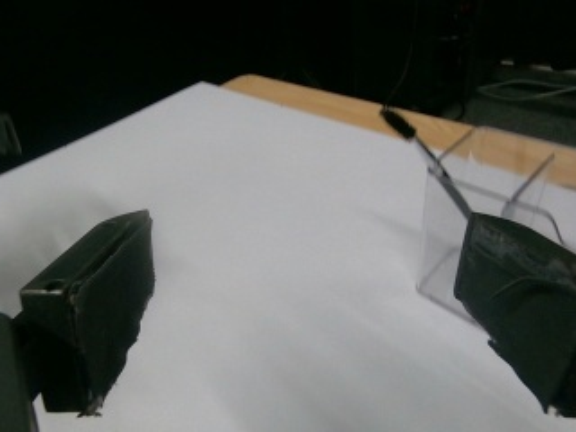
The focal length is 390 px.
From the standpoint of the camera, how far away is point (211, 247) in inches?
13.50

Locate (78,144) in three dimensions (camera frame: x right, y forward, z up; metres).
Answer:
(-0.303, 0.546, 0.103)

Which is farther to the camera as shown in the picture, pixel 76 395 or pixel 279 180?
pixel 279 180

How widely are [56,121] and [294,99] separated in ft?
2.300

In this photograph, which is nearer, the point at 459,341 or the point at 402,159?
the point at 459,341

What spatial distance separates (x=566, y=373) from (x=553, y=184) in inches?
7.47

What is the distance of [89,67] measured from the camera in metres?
0.983

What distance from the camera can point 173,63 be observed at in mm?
1189

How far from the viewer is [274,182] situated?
0.406 metres

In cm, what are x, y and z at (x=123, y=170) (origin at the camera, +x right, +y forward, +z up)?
(-20.4, 47.2, 5.7)

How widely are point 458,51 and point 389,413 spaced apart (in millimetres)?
1723

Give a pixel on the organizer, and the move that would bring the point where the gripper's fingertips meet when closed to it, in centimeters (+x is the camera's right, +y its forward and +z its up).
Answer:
[515,207], offset (10.5, 7.8, 1.0)

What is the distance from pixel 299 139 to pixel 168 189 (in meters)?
0.165

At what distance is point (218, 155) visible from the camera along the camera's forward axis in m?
0.466

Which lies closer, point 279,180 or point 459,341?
point 459,341

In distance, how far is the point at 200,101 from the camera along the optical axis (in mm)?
604

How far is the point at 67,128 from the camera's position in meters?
0.989

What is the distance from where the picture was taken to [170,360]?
261 mm
